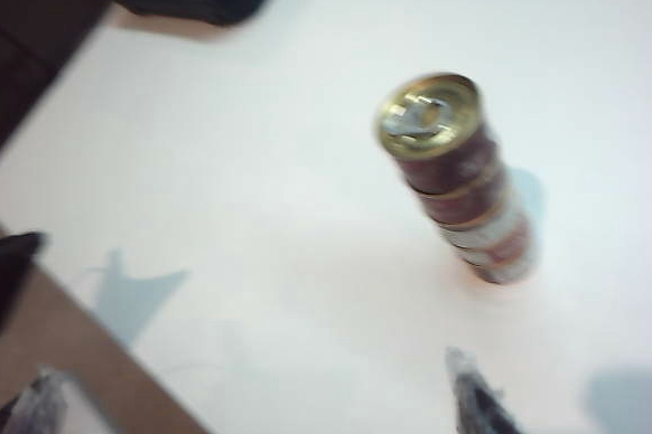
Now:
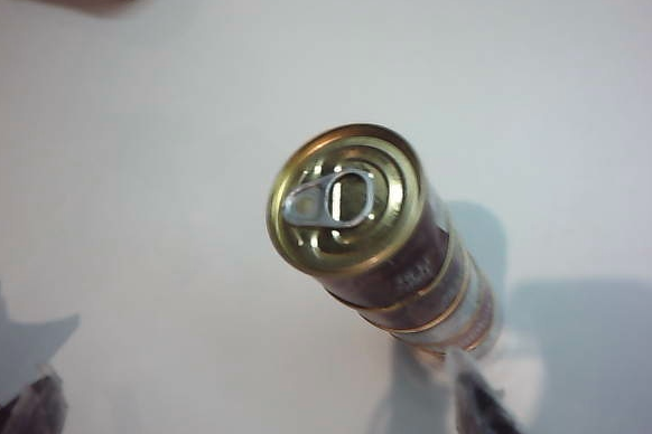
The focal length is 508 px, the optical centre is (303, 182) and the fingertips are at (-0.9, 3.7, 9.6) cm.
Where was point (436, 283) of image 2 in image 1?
[486, 179]
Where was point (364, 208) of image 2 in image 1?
[439, 119]
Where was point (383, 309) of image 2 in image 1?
[449, 196]
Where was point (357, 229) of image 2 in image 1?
[434, 135]
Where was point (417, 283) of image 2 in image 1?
[473, 170]
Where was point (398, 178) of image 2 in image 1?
[463, 105]
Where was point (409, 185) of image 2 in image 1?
[470, 107]
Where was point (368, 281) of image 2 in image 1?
[440, 165]
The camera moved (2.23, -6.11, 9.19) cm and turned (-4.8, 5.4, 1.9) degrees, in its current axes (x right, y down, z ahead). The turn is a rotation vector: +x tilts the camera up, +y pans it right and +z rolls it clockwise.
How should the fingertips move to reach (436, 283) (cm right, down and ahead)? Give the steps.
Match in image 1: (486, 179)
Lens distortion: small
With the camera's turn undone = (486, 179) rotated by (4.8, -5.4, -1.9) degrees = (433, 132)
Shift in y = 132 - 283 = -151 px
Pixels from centre = 132 - 182 = -50 px
Depth = (focal length * move down - pixels from centre * move ahead) / shift = (508 * (-6.11) - (-50) * 9.19) / (-151) = (-3103.88 - (-459.5)) / (-151) = -2644.38 / (-151) = 17.5 cm
Right of the camera = (x - centre x) * depth / focal length = (436 - 303) * 17.5 / 508 = 4.6 cm
Down from the camera = (y - centre y) * depth / focal length = (283 - 182) * 17.5 / 508 = 3.5 cm
Offset = (right, down, depth) - fingertips = (4.6, 3.5, 17.5) - (-0.9, 3.7, 9.6) = (5.5, -0.2, 7.9) cm
Between the fingers? no
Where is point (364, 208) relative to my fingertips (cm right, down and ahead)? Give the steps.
Match in image 1: (439, 119)
Lens distortion: small
With the camera's turn undone = (439, 119) rotated by (4.8, -5.4, -1.9) degrees = (388, 73)
Shift in y = 73 - 208 = -135 px
Pixels from centre = 73 - 182 = -109 px
Depth = (focal length * move down - pixels from centre * move ahead) / shift = (508 * (-6.11) - (-109) * 9.19) / (-135) = (-3103.88 - (-1001.71)) / (-135) = -2102.17 / (-135) = 15.6 cm
Right of the camera = (x - centre x) * depth / focal length = (364 - 303) * 15.6 / 508 = 1.9 cm
Down from the camera = (y - centre y) * depth / focal length = (208 - 182) * 15.6 / 508 = 0.8 cm
Offset = (right, down, depth) - fingertips = (1.9, 0.8, 15.6) - (-0.9, 3.7, 9.6) = (2.8, -2.9, 6.0) cm
Between the fingers? no
